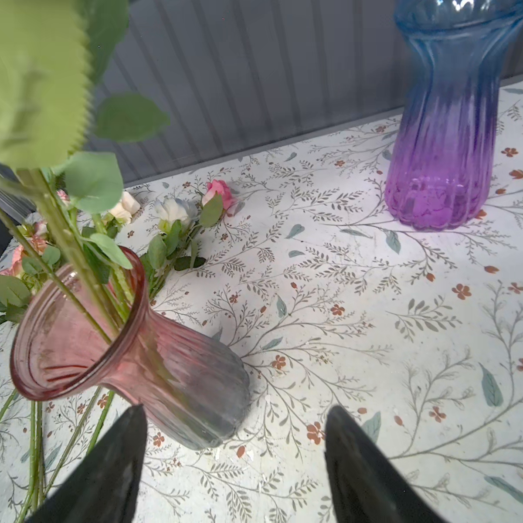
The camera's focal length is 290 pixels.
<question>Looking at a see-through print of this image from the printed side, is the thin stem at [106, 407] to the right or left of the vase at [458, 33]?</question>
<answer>left</answer>
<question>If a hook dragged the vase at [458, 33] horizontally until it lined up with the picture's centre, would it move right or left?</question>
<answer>left</answer>
